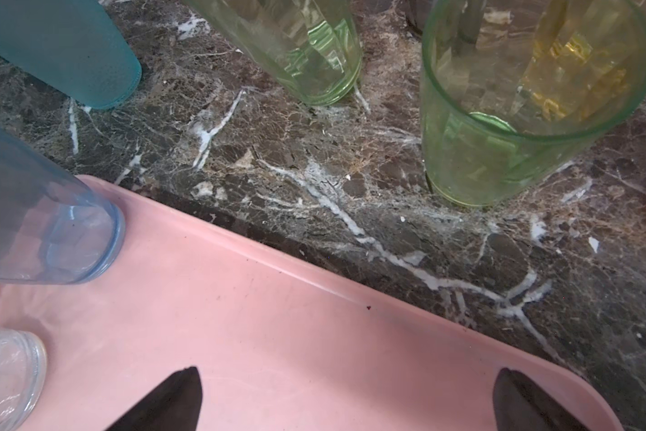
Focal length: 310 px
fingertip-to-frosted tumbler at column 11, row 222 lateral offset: Left 161 millimeters
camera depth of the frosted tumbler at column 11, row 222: 149 millimeters
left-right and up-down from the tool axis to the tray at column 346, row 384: Right 3 millimeters, down 67 millimeters
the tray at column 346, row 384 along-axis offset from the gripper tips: 50 millimeters
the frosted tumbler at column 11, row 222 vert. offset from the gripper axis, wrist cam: Up 17 millimeters
